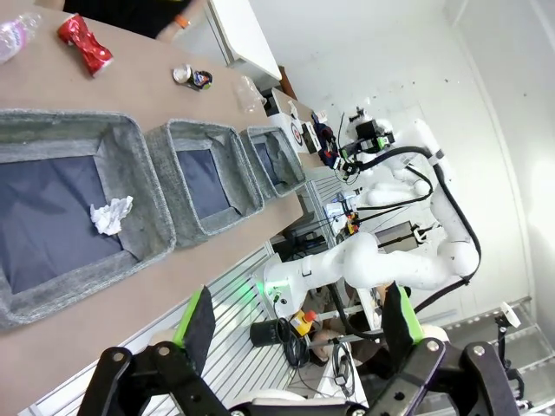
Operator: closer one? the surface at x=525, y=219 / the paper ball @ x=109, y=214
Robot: paper ball @ x=109, y=214
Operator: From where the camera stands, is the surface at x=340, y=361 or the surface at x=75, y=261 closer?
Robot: surface at x=75, y=261
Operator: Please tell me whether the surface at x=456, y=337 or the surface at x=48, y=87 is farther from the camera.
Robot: surface at x=456, y=337
